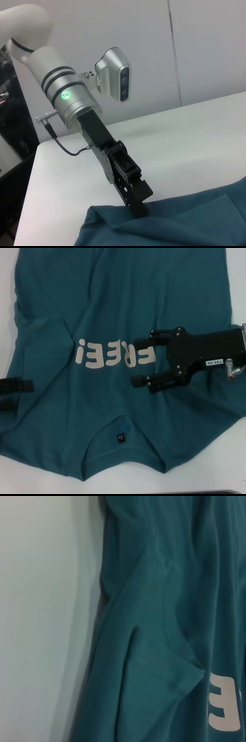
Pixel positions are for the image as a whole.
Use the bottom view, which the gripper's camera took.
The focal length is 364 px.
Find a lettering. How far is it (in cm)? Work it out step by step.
Location: (223, 705)
Edge pixels: (224, 730), (225, 676)
Apparent size = √((225 − 224)² + (730 − 676)²) = 54 px
Physical size ≈ 5.4 cm
Depth = focal length × physical size / apparent size = 364 × 5.4 / 54 = 36.4 cm
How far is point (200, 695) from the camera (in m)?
0.279
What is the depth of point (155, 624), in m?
0.266
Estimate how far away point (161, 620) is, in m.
0.278
